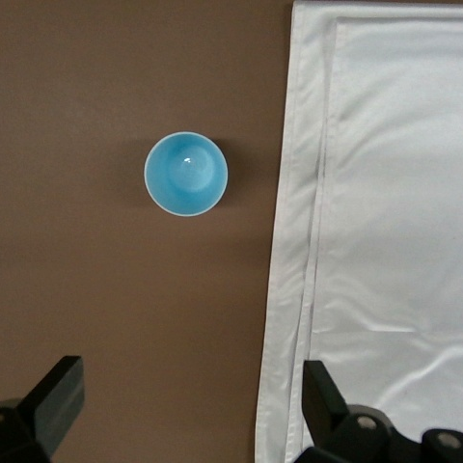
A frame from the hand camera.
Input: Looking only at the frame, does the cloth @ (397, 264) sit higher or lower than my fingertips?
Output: higher
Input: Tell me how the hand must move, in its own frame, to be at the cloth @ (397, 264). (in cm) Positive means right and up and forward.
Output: +22.7, +0.2, +28.5
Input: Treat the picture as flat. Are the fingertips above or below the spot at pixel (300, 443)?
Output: above
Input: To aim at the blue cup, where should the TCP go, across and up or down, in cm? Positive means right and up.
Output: -2.6, +10.9
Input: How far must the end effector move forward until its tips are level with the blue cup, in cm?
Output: 26.7
